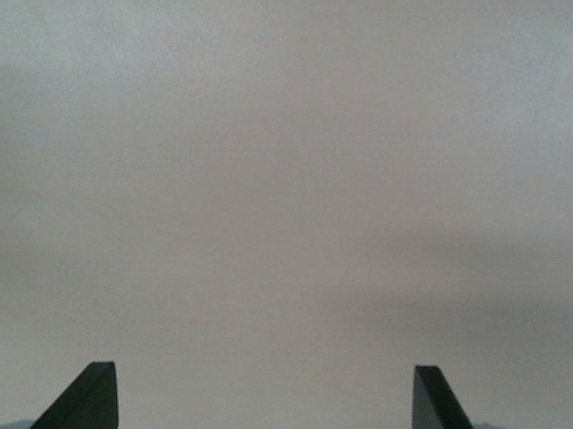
- the point at (270, 345) depth from viewpoint (cm): 59.3
- camera depth of the point at (229, 60) (cm): 52.9
- the point at (89, 148) depth (from camera) (cm): 55.1
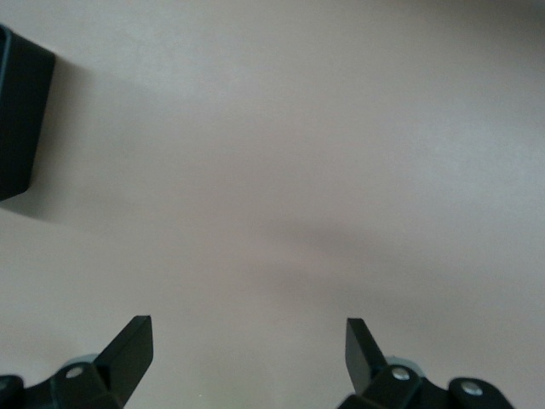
- the point at (448, 377) depth from viewpoint (cm): 61.0
- camera depth of the point at (420, 66) (cm): 49.4
- the point at (27, 245) depth (from camera) (cm): 53.3
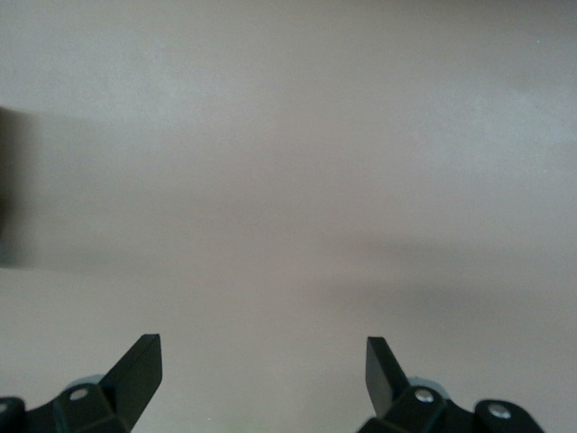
- the point at (313, 264) depth from viewpoint (cm): 57.1
- camera depth of the point at (9, 158) (cm): 53.3
- the point at (563, 244) depth (from camera) (cm): 56.9
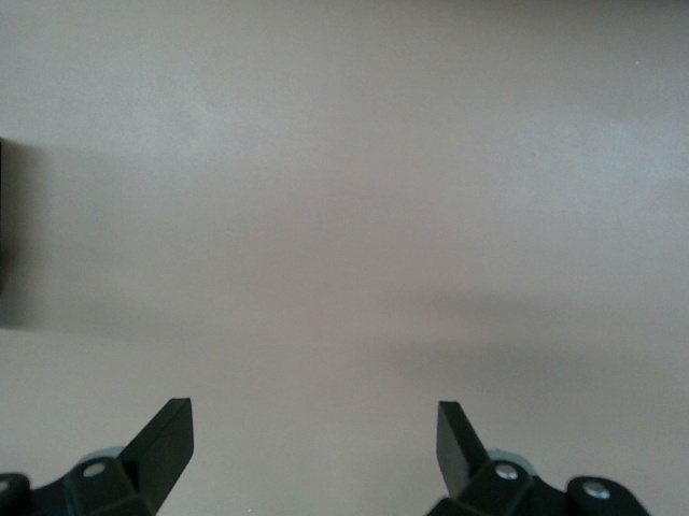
- the point at (651, 120) depth from viewpoint (cm): 53.2
- camera depth of the point at (243, 88) (cm): 52.0
- the point at (350, 303) depth (from camera) (cm): 56.7
